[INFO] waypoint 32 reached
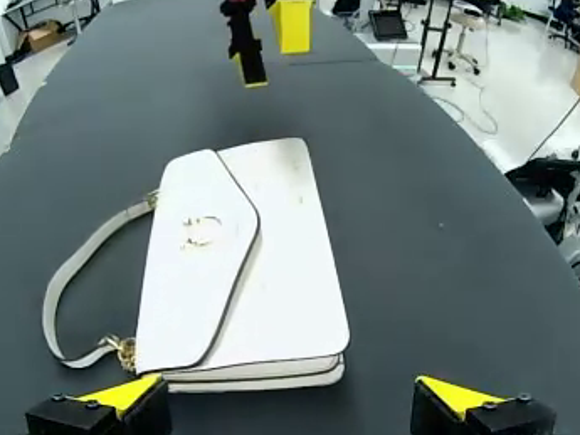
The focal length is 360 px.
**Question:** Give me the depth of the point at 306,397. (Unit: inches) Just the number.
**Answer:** 8.8

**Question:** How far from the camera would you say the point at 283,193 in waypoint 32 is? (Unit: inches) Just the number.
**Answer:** 10.8

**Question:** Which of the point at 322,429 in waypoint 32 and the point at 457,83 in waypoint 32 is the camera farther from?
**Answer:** point at 457,83 in waypoint 32

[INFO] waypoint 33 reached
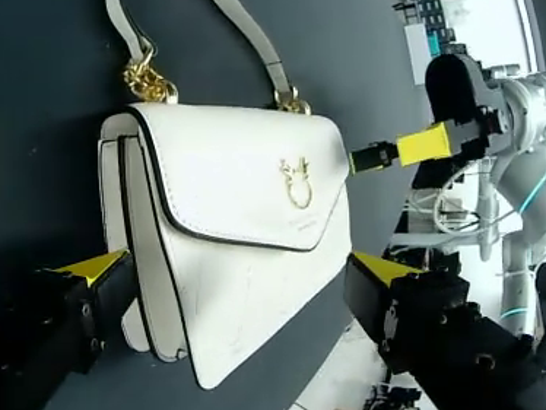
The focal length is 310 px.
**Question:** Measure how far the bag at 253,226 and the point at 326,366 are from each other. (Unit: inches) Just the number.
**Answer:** 114.4

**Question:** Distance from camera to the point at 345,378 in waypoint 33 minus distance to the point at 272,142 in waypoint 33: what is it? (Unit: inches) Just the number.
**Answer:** 117.3

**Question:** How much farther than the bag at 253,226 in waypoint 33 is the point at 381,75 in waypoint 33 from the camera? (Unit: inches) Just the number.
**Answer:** 20.2

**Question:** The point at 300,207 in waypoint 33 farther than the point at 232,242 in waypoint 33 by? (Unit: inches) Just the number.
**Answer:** 2.0

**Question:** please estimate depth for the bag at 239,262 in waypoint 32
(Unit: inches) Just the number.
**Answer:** 9.1

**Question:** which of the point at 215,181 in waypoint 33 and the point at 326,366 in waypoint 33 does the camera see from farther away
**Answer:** point at 326,366 in waypoint 33

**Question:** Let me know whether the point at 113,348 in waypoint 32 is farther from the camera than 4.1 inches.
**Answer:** yes

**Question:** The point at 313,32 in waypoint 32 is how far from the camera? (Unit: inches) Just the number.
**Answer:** 28.0

